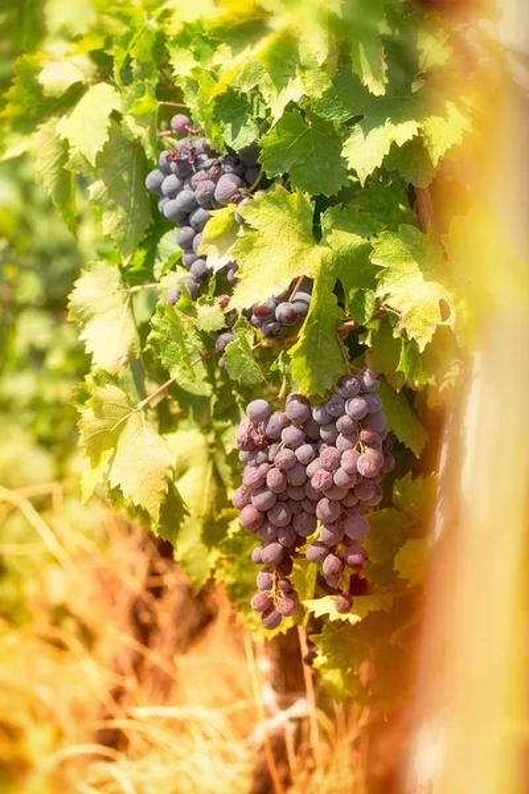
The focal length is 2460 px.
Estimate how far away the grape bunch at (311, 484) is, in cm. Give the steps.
Endpoints: (345, 375), (343, 613)
Actual size ≈ 14.0 cm
Apparent size = √((345 - 343)² + (613 - 375)²) = 238 px
Distance = focal length × actual size / apparent size = 2460 × 14.0 / 238 = 144.7 cm
